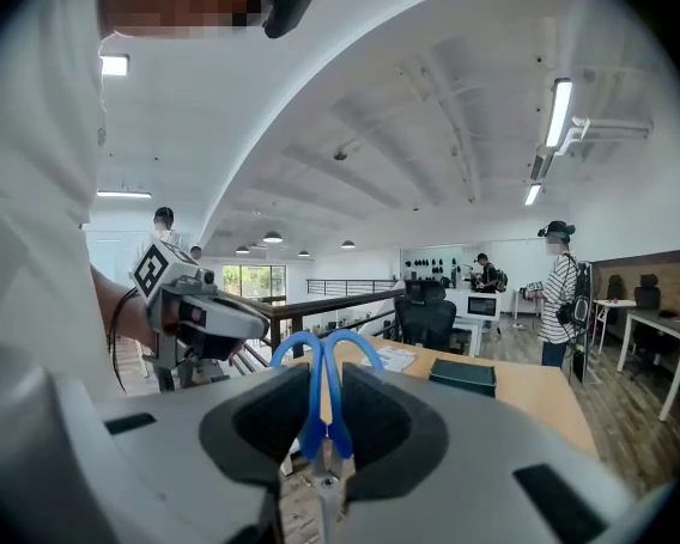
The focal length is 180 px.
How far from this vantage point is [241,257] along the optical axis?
19.753 ft

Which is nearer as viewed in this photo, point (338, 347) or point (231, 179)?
point (338, 347)

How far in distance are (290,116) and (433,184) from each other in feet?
15.450

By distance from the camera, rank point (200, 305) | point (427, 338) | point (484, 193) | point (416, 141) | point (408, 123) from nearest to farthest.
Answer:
point (200, 305), point (427, 338), point (408, 123), point (416, 141), point (484, 193)

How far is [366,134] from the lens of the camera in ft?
8.529

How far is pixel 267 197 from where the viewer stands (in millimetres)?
4537

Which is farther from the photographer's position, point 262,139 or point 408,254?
point 408,254

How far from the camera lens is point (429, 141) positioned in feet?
8.916

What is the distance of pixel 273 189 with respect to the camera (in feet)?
13.464

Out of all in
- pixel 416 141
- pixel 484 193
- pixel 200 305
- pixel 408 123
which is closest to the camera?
pixel 200 305

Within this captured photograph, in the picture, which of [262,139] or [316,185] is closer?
[262,139]

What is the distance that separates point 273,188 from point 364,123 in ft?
8.674

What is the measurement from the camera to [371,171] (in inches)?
154.87

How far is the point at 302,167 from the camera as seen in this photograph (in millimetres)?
3590

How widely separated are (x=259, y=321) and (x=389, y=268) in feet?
19.528

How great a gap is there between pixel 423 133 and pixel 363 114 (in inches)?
43.17

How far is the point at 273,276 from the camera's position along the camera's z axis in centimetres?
630.2

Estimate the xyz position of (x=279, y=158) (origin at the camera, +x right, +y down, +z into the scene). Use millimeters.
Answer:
(-1180, -2300, 3176)

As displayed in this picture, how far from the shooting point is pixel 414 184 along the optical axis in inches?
162.41

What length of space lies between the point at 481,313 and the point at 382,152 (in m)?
3.077

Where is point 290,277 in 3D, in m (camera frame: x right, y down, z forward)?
(-1.830, 0.218, 6.492)

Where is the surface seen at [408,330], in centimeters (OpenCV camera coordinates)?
(58.0, 48.7, 143.4)

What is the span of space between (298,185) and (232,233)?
3564 millimetres
